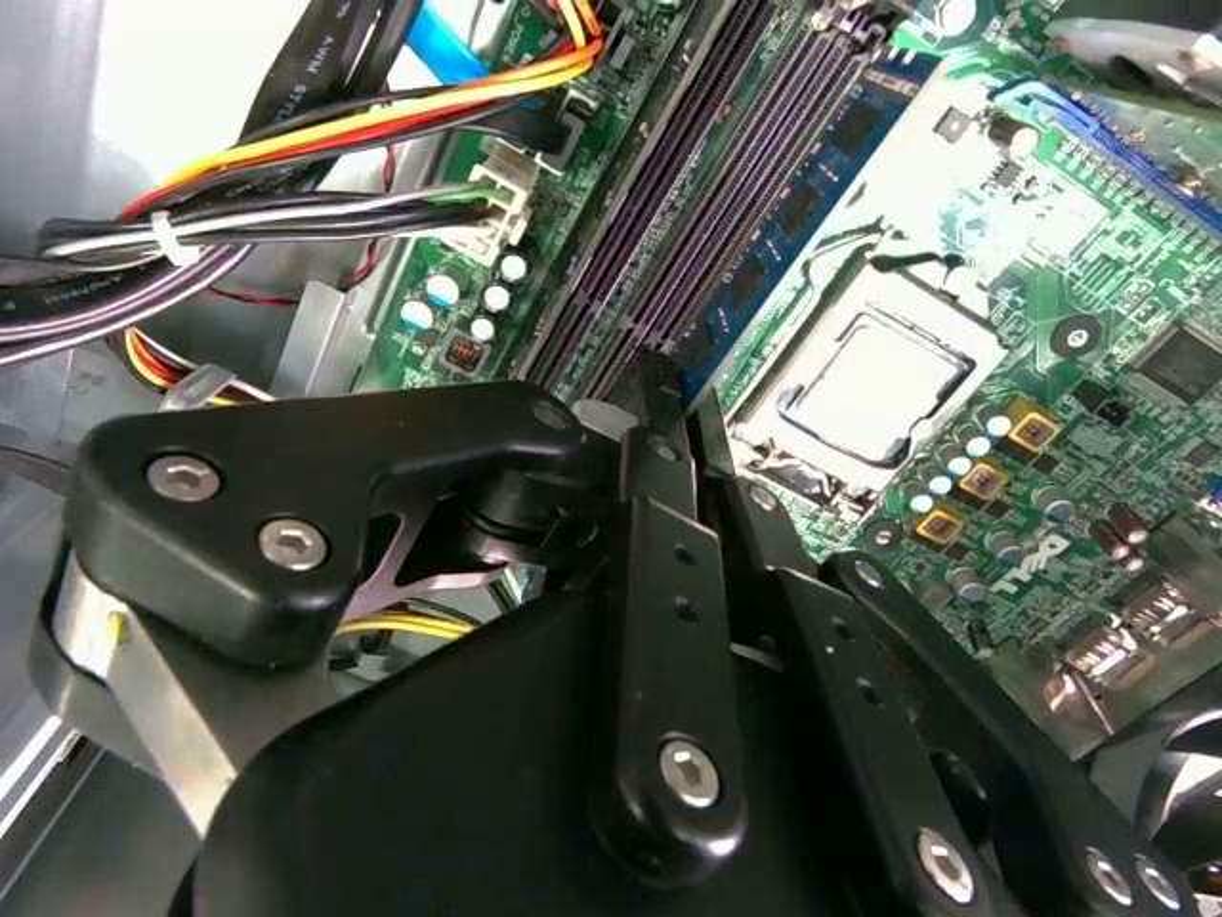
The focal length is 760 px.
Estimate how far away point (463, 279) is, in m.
0.184
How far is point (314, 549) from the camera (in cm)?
7.2
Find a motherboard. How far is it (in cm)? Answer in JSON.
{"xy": [923, 237], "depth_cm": 17.7}
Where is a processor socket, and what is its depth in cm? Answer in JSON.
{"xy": [888, 354], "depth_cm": 18.9}
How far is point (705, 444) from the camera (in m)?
0.139
